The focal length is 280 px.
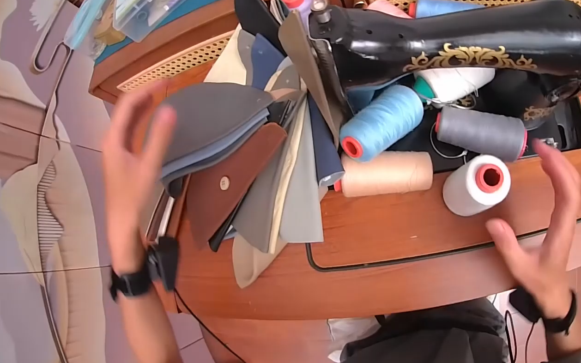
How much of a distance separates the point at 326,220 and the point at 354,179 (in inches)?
2.93

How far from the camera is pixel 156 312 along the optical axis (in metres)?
0.29

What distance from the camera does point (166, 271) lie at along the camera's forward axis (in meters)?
0.29

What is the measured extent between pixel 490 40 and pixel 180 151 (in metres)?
0.38

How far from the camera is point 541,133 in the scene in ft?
1.13

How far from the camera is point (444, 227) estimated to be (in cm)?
29.7

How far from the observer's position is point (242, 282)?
36.5 cm

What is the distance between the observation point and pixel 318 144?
0.31 meters

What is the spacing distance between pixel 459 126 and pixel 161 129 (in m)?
0.30

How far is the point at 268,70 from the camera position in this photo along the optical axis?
0.35 meters

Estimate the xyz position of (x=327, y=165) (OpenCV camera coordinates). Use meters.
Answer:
(0.039, -0.016, 0.293)

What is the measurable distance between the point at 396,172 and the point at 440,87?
111 millimetres

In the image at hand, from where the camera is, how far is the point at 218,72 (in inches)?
15.89

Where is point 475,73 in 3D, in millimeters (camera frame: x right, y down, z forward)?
(205, -126, 256)

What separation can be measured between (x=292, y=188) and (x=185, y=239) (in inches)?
8.20

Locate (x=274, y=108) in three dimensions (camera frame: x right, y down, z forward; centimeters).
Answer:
(-2.1, -9.0, 34.5)

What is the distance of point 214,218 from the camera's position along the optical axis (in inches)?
14.71
